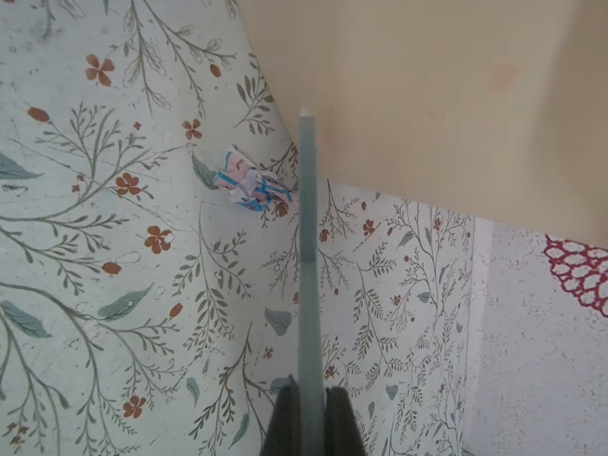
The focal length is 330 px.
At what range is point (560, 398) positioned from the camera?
19.88 inches

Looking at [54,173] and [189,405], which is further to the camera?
[189,405]

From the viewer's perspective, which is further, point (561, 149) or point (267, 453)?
point (561, 149)

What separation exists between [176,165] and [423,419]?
49.0cm

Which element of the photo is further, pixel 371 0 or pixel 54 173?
pixel 54 173

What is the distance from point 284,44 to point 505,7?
0.405 ft

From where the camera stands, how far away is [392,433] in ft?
1.453

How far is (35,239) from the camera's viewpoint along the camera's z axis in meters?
0.176

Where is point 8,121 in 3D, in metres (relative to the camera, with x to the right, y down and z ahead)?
(-0.139, -0.047, 0.161)

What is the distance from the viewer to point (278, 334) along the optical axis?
0.289 metres

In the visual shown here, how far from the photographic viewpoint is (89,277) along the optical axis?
0.194 m

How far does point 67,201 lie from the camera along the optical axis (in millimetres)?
181

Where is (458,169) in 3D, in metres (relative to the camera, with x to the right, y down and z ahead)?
(0.068, -0.024, 0.144)

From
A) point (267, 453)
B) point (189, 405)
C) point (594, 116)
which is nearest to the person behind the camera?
point (267, 453)

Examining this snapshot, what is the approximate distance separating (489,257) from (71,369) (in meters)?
0.551

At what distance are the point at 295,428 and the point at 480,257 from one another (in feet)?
1.745

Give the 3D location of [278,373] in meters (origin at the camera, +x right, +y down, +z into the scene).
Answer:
(-0.022, 0.119, 0.297)

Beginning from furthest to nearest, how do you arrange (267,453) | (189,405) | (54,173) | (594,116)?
(189,405), (54,173), (594,116), (267,453)

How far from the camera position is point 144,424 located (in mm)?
231

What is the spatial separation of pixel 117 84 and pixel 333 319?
252 mm

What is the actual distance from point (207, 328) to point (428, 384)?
37.6 centimetres

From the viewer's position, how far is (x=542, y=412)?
0.531 metres

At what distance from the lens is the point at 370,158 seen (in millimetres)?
188
